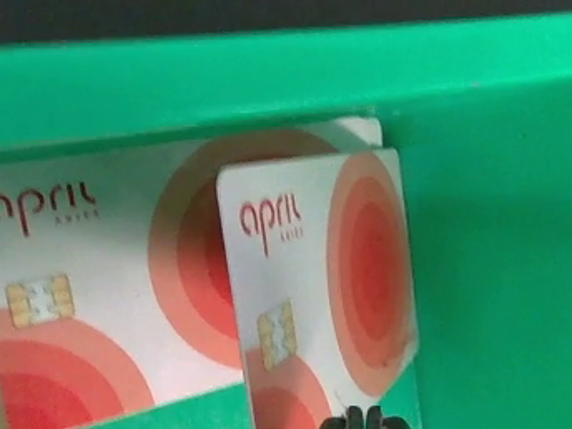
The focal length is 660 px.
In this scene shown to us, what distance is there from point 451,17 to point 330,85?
0.108 meters

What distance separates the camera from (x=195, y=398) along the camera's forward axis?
161 mm

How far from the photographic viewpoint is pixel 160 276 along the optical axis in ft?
0.459

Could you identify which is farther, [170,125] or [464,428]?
[464,428]

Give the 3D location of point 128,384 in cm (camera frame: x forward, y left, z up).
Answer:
(13.9, 3.2, -3.5)

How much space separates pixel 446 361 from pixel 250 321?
0.083m

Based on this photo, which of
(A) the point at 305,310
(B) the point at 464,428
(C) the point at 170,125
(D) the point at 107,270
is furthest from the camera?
(B) the point at 464,428

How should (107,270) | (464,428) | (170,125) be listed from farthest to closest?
(464,428) → (107,270) → (170,125)

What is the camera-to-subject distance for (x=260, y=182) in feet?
0.339

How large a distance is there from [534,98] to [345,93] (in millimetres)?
48

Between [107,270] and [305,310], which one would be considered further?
[107,270]

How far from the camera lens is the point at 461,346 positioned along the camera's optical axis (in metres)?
0.156

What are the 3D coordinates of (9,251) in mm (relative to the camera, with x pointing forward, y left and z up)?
(130, 52, -7)

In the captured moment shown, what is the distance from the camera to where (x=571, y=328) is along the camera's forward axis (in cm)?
11.7

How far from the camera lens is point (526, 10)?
0.187 metres

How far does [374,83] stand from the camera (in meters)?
0.088

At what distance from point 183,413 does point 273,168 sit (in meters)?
0.080

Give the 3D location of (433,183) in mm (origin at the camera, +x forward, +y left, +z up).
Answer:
(155, -36, 7)

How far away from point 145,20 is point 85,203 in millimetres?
48

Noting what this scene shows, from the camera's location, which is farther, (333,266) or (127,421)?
(127,421)

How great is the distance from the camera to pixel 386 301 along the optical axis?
0.500ft

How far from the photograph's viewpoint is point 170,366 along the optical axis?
0.142 metres

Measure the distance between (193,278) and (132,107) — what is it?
0.069 metres
